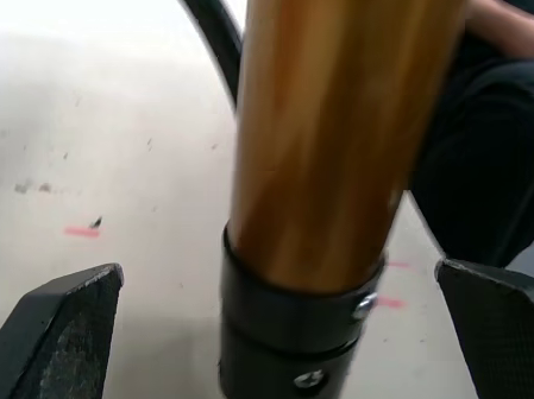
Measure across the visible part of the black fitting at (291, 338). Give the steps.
Actual size: about 2.5 cm
Endpoints: (221, 325), (354, 350)
Apparent size = sqrt((354 - 221)^2 + (350 - 325)^2) = 135 px
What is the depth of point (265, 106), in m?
0.063
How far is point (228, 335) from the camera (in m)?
0.087
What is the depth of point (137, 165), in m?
0.185
